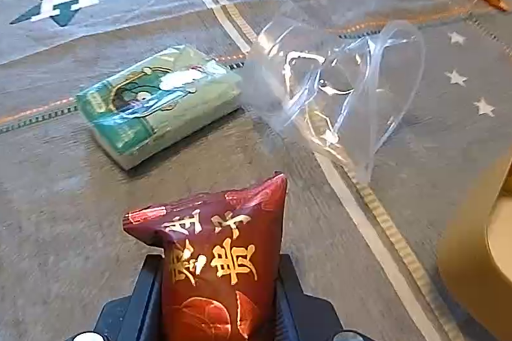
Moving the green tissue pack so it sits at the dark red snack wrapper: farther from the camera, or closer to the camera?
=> closer
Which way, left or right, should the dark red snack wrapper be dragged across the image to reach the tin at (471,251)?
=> right
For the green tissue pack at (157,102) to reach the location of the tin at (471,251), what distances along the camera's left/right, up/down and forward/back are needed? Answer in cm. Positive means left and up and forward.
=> [-11.0, -5.8, -9.0]
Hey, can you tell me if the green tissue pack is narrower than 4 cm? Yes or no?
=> No
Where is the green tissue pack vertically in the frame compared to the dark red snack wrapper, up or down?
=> up
